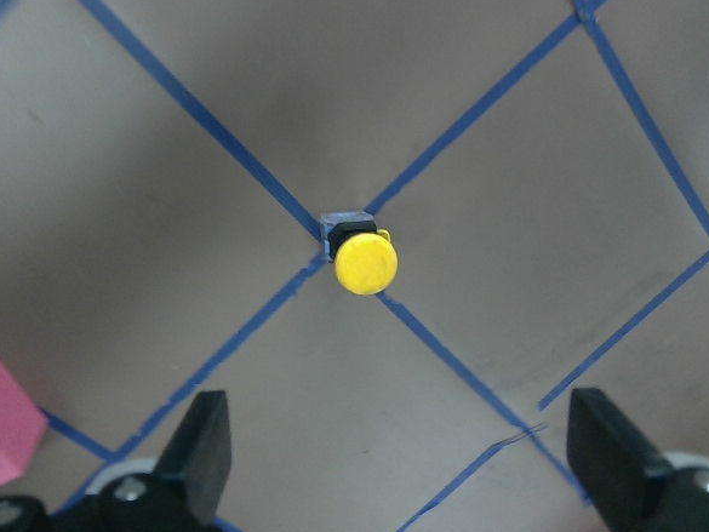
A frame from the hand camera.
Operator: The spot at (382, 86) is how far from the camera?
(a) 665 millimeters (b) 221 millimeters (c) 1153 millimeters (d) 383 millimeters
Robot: (d) 383 millimeters
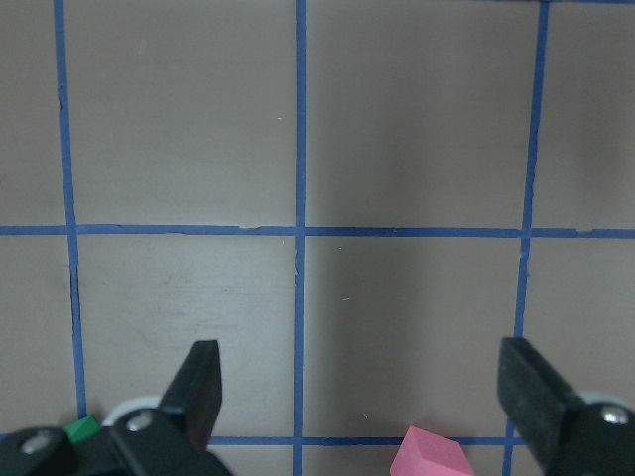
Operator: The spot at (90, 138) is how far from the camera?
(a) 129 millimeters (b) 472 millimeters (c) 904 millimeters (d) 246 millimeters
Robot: (b) 472 millimeters
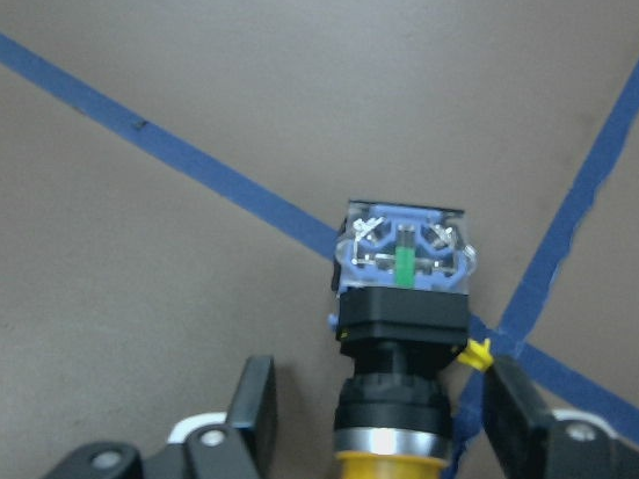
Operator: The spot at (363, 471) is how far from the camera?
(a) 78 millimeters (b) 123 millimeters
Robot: (b) 123 millimeters
